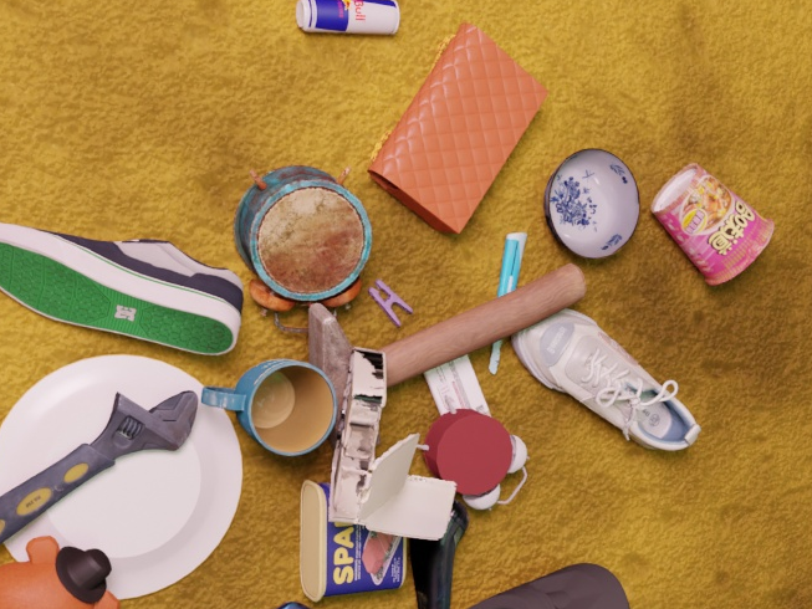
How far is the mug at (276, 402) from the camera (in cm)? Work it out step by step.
Edge pixels: (200, 401), (337, 401)
True span parallel to the image plane ≈ 12.6 cm
Apparent span = 337 - 200 = 137 px
Focal length ≈ 1140 px
Distance = focal length · true span / apparent span = 1140 · 12.6 / 137 = 104.8 cm
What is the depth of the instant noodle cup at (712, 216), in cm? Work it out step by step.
Edge pixels: (660, 189), (753, 261)
True span parallel to the image plane ≈ 13.0 cm
Apparent span = √((753 - 660)² + (261 - 189)²) = 118 px
Distance = focal length · true span / apparent span = 1140 · 13.0 / 118 = 125.6 cm
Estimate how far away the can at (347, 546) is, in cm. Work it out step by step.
Edge pixels: (318, 483), (318, 602)
True span parallel to the image plane ≈ 11.8 cm
Apparent span = 602 - 483 = 119 px
Distance = focal length · true span / apparent span = 1140 · 11.8 / 119 = 113.0 cm
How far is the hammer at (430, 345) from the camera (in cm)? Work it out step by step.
Edge pixels: (308, 342), (583, 297)
True span parallel to the image plane ≈ 27.6 cm
Apparent span = √((583 - 308)² + (342 - 297)²) = 279 px
Distance = focal length · true span / apparent span = 1140 · 27.6 / 279 = 112.8 cm
